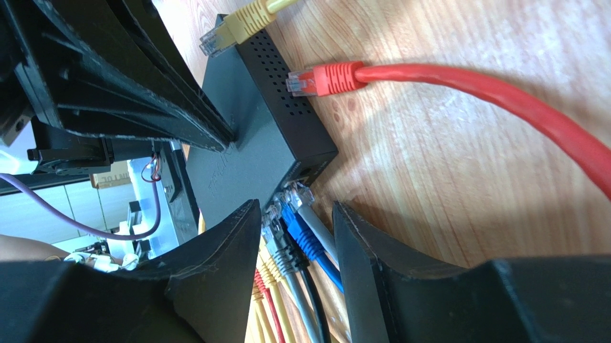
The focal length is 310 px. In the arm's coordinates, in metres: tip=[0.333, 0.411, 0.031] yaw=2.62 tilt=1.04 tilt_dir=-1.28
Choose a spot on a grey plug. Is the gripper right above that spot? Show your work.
Grey plug: at (305, 203)
Spot straight below the gripper: (308, 203)
Error right in the image ≈ -0.003 m
Error up in the image ≈ -0.001 m
Image right, in the arm's axes = (cos(yaw), sin(yaw)) = (cos(2.62), sin(2.62)) = (-0.867, 0.498)
Image up, in the arm's axes = (-sin(yaw), cos(yaw)) = (-0.498, -0.867)
Move = error right × image right + error up × image up = -0.003 × (-0.867, 0.498) + (-0.001) × (-0.498, -0.867) = (0.003, -0.001) m
New position = tip + move = (0.333, 0.411) + (0.003, -0.001) = (0.336, 0.410) m
Length of the move = √(0.003² + (-0.001)²) = 0.003 m
Lined up (within 0.02 m)? 0.003 < 0.02, so yes
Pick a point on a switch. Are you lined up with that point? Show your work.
Switch: at (251, 142)
Spot straight below the gripper: (308, 203)
Error right in the image ≈ -0.033 m
Error up in the image ≈ 0.027 m
Image right, in the arm's axes = (cos(yaw), sin(yaw)) = (cos(2.62), sin(2.62)) = (-0.867, 0.498)
Image up, in the arm's axes = (-sin(yaw), cos(yaw)) = (-0.498, -0.867)
Move = error right × image right + error up × image up = -0.033 × (-0.867, 0.498) + 0.027 × (-0.498, -0.867) = (0.015, -0.040) m
New position = tip + move = (0.333, 0.411) + (0.015, -0.040) = (0.348, 0.371) m
Length of the move = √(0.015² + (-0.040)²) = 0.043 m
Lined up (within 0.02 m)? 0.043 ≥ 0.02, so no
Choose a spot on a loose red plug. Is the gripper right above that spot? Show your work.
Loose red plug: at (316, 78)
Spot straight below the gripper: (308, 203)
Error right in the image ≈ 0.006 m
Error up in the image ≈ 0.059 m
Image right, in the arm's axes = (cos(yaw), sin(yaw)) = (cos(2.62), sin(2.62)) = (-0.867, 0.498)
Image up, in the arm's axes = (-sin(yaw), cos(yaw)) = (-0.498, -0.867)
Move = error right × image right + error up × image up = 0.006 × (-0.867, 0.498) + 0.059 × (-0.498, -0.867) = (-0.035, -0.048) m
New position = tip + move = (0.333, 0.411) + (-0.035, -0.048) = (0.298, 0.363) m
Length of the move = √((-0.035)² + (-0.048)²) = 0.059 m
Lined up (within 0.02 m)? 0.059 ≥ 0.02, so no
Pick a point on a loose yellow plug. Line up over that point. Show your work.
Loose yellow plug: at (226, 28)
Spot straight below the gripper: (308, 203)
Error right in the image ≈ -0.035 m
Error up in the image ≈ 0.084 m
Image right, in the arm's axes = (cos(yaw), sin(yaw)) = (cos(2.62), sin(2.62)) = (-0.867, 0.498)
Image up, in the arm's axes = (-sin(yaw), cos(yaw)) = (-0.498, -0.867)
Move = error right × image right + error up × image up = -0.035 × (-0.867, 0.498) + 0.084 × (-0.498, -0.867) = (-0.011, -0.090) m
New position = tip + move = (0.333, 0.411) + (-0.011, -0.090) = (0.322, 0.321) m
Length of the move = √((-0.011)² + (-0.090)²) = 0.091 m
Lined up before moving (within 0.02 m)? 0.091 ≥ 0.02, so no
